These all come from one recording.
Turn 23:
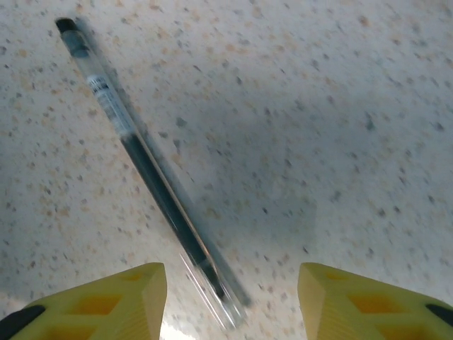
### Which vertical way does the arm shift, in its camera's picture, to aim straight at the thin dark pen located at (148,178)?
up

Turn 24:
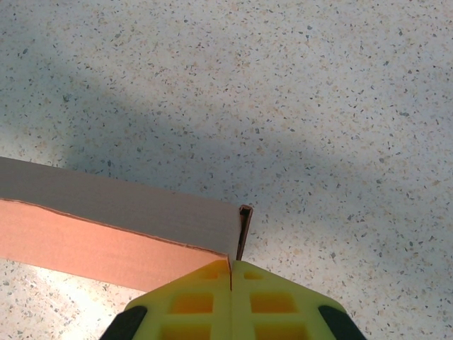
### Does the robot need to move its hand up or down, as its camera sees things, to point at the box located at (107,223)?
up

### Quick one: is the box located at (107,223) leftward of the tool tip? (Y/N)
Y

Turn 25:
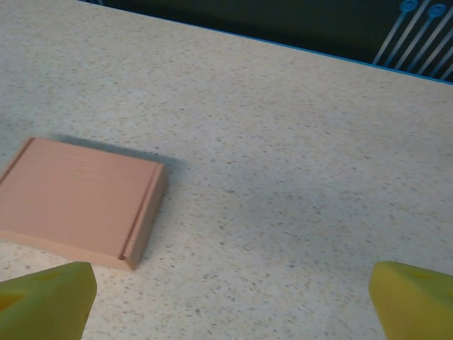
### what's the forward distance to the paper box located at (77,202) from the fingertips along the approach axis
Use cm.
15.2 cm

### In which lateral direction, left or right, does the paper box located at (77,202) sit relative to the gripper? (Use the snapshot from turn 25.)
left

